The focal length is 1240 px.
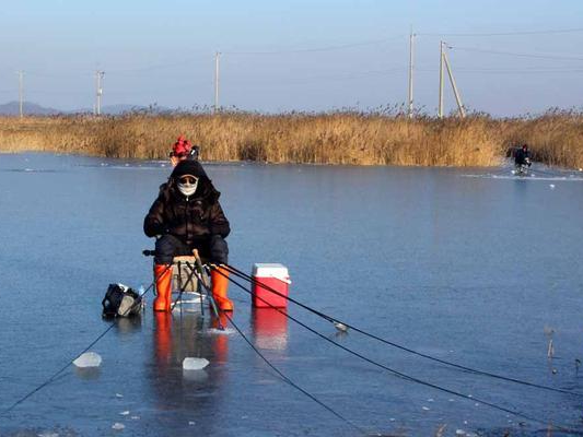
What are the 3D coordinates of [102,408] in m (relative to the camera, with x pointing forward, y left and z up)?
(6.94, 1.06, -1.07)

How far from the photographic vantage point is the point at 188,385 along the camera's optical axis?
750cm

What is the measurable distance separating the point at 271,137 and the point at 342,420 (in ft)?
106

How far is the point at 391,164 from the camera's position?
3751 cm

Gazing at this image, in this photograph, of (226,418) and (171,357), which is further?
(171,357)

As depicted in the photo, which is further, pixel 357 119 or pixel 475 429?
pixel 357 119

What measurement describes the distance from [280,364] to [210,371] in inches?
22.2

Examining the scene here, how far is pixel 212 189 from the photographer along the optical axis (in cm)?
1003

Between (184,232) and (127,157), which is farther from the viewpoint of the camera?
(127,157)

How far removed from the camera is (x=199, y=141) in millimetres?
40150

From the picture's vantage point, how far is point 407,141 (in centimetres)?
3808

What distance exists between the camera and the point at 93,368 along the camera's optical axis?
799cm

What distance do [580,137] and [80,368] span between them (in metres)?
32.9

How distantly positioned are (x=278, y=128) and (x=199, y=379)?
1268 inches

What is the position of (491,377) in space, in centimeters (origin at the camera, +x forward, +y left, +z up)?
(804, -130, -103)

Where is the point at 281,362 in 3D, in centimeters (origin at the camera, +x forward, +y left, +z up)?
(832, 7, -97)

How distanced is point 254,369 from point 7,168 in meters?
26.5

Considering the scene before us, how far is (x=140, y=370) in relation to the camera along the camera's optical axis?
7.91 m

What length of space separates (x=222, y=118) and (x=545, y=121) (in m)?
11.2

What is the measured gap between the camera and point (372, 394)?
7.46 meters

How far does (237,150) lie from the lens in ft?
130

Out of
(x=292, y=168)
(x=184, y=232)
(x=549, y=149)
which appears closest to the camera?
(x=184, y=232)

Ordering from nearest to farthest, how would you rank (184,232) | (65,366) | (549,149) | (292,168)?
(65,366), (184,232), (292,168), (549,149)
